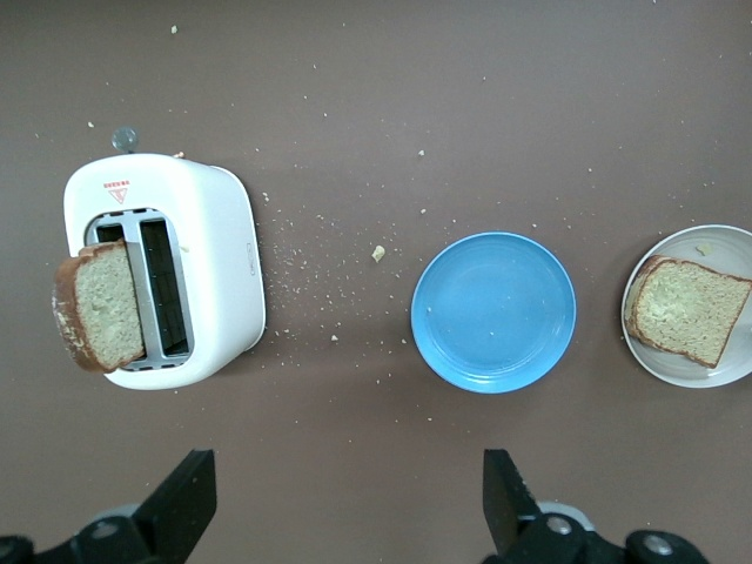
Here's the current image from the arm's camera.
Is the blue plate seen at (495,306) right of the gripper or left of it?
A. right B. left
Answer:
A
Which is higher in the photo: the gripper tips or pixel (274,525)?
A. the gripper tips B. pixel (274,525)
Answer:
A
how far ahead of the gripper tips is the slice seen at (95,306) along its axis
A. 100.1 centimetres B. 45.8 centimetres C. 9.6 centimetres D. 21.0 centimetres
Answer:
D
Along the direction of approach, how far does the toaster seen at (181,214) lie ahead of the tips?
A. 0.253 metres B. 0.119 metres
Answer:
A
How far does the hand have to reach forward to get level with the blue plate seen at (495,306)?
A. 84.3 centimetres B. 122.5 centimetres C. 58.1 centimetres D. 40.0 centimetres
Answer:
D
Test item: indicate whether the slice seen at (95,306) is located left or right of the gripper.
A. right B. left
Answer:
B
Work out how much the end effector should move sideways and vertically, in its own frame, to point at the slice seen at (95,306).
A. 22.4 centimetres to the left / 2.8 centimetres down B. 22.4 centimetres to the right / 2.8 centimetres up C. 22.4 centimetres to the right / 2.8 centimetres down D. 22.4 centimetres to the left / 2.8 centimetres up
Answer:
D
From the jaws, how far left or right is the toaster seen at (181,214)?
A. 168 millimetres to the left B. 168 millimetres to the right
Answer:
A
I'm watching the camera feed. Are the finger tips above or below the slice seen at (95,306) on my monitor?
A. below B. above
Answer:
A
